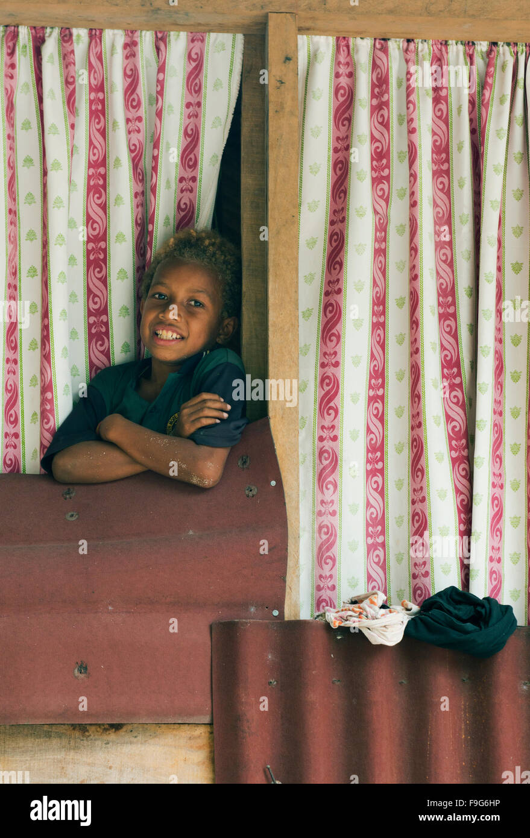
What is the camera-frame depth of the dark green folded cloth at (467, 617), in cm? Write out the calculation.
Edge pixels: (419, 608), (512, 634)
Actual size across the view ≈ 28.2 cm
Size in the image = √((512 − 419)² + (634 − 608)²) = 97 px
Focal length ≈ 860 px
Depth = focal length × actual size ÷ size in the image = 860 × 28.2 ÷ 97 = 250.0 cm
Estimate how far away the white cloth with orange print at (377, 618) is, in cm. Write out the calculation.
Edge pixels: (325, 608), (401, 640)
Actual size across the view ≈ 24.2 cm
Size in the image = √((401 − 325)² + (640 − 608)²) = 82 px
Depth = focal length × actual size ÷ size in the image = 860 × 24.2 ÷ 82 = 253.8 cm
